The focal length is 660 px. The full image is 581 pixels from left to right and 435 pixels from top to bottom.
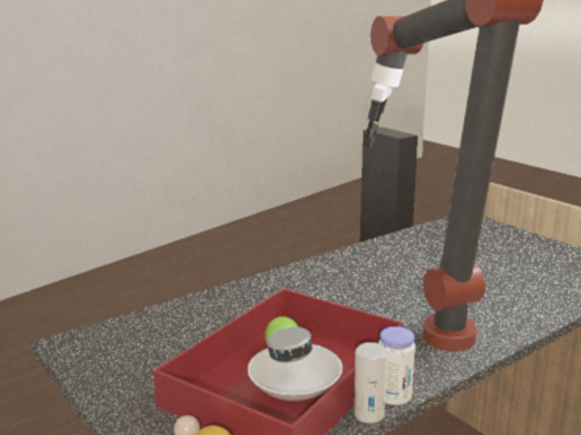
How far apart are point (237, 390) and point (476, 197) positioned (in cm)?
58.0

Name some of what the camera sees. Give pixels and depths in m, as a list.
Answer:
- can (289, 344): 1.222 m
- ball (187, 427): 1.077 m
- jar (398, 364): 1.144 m

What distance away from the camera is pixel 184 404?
1143 mm

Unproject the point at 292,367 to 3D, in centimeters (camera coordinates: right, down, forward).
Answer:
(0.5, 29.5, 128.4)

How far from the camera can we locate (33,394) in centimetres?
263.8

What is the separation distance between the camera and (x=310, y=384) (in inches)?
48.63

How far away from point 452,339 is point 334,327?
0.829 feet

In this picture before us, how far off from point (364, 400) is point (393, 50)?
79.6 cm

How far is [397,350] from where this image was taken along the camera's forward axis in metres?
1.139

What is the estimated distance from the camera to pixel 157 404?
3.900ft

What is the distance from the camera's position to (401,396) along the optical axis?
1.167m

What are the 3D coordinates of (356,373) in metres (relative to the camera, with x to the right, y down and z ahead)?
(0.115, 0.268, 1.113)

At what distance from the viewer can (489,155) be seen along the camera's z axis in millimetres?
1198

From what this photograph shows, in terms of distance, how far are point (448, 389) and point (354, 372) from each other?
0.686 feet

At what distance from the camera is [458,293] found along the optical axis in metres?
1.313
